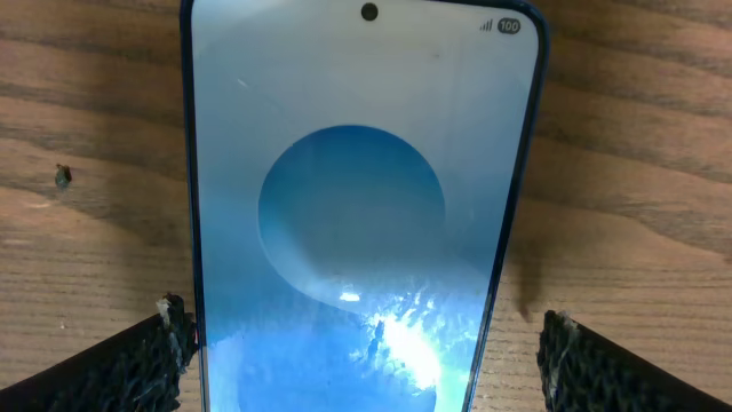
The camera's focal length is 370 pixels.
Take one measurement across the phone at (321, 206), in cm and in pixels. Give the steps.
True size: about 7.6 cm
Opposite edges: (191, 206), (515, 206)
Apparent size = 515 - 191 = 324 px
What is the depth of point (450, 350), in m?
0.099
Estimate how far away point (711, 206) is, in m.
0.099
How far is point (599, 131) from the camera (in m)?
0.092
